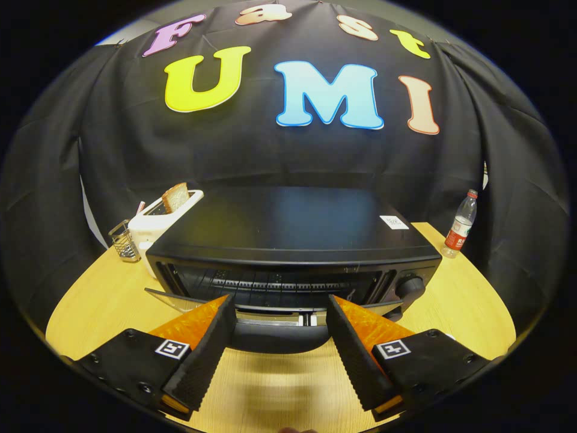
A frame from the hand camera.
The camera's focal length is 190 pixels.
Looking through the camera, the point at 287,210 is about 26.0 centimeters away.
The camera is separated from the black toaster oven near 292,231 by 20.8 centimeters.
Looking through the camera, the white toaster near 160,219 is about 27.9 centimeters away.
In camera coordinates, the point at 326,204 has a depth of 27.9 centimeters.
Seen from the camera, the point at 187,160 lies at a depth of 52.0 centimeters.
